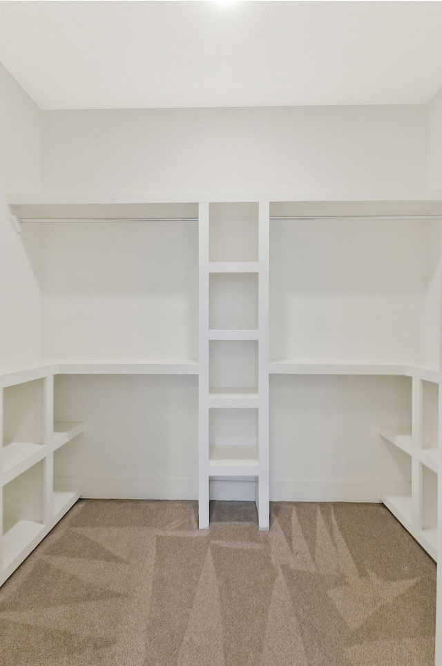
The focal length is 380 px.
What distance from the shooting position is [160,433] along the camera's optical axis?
2535mm

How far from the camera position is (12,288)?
7.08 feet

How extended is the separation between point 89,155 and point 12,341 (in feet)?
4.16

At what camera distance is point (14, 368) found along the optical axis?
1.92 meters

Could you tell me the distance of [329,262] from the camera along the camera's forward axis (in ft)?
8.09

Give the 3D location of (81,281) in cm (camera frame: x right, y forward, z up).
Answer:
(-91, 252, 34)

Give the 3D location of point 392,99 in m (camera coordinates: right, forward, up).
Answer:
(1.04, 2.33, 1.42)

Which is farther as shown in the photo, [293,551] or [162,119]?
[162,119]

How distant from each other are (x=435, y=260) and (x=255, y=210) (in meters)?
1.13

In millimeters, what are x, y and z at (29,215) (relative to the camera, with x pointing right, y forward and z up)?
(-1142, 2281, 701)

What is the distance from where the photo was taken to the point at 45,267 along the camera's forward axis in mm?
2514

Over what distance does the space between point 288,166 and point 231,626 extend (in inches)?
94.2

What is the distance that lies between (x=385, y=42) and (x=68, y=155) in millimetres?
1895

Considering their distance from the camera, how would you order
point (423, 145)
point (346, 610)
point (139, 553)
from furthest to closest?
point (423, 145)
point (139, 553)
point (346, 610)

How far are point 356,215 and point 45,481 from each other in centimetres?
236

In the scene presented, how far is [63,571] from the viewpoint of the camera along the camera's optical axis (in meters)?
1.76

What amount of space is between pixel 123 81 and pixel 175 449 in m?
2.24

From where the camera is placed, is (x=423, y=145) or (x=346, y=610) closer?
(x=346, y=610)

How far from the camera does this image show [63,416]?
8.41 ft

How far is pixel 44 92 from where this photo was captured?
2.28 m

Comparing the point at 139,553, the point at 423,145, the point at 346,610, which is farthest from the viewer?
the point at 423,145

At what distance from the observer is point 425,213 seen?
2.28m
